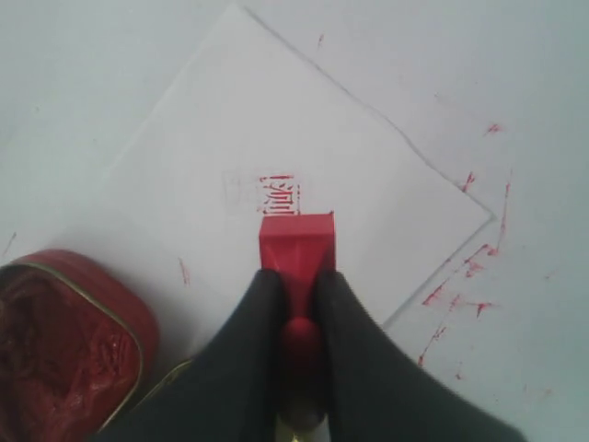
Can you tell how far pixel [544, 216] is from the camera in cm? 20.0 cm
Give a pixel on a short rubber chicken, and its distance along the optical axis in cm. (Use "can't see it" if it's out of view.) can't see it
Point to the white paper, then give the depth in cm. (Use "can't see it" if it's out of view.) [211, 146], 20.5 cm
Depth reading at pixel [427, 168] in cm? 19.8 cm
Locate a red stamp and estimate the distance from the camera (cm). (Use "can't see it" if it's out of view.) [296, 241], 11.7 cm
